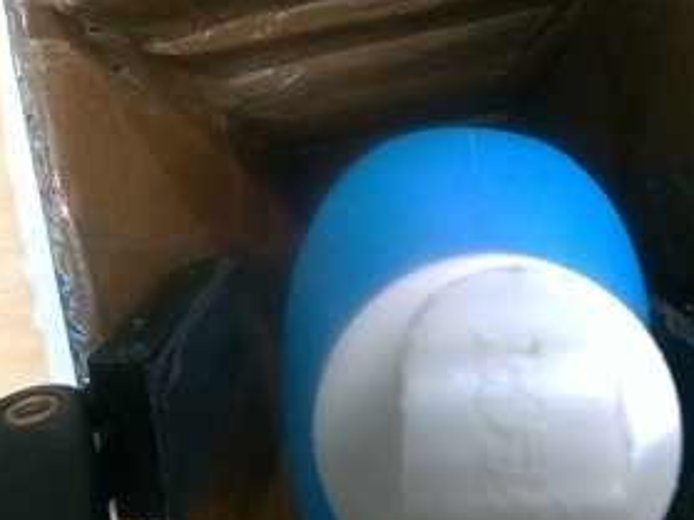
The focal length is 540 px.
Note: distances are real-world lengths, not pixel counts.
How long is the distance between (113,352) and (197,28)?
0.219ft

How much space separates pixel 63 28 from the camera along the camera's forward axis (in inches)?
3.37

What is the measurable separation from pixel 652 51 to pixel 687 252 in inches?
1.51

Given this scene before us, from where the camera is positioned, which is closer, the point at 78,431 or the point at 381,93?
the point at 78,431

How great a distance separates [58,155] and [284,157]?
4.68 inches

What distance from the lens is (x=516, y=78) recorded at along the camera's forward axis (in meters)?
0.16

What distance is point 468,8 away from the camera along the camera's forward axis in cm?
11.5

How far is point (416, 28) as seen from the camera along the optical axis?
0.12m

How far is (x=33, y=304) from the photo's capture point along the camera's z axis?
0.900 feet

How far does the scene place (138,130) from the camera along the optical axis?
10.2 centimetres

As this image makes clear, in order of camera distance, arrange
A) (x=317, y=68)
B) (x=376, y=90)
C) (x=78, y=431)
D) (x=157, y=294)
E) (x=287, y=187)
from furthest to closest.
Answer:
(x=287, y=187), (x=376, y=90), (x=317, y=68), (x=157, y=294), (x=78, y=431)

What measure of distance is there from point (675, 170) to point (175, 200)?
9.5cm

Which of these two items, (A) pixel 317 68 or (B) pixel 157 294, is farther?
(A) pixel 317 68

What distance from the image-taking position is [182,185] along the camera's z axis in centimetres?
11.6

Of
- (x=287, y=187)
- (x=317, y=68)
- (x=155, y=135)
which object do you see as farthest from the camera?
(x=287, y=187)

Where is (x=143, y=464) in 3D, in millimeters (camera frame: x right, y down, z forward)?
(-26, 26, 69)

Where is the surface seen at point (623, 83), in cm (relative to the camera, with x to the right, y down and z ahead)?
(5.5, -3.6, 10.6)

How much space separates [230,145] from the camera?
146 mm

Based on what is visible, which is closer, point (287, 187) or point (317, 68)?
point (317, 68)

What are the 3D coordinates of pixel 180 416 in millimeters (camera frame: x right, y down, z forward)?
(-22, 21, 73)

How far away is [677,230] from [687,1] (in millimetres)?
35

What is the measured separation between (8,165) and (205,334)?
9.70 inches

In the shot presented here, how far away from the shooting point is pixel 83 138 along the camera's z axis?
0.09 metres
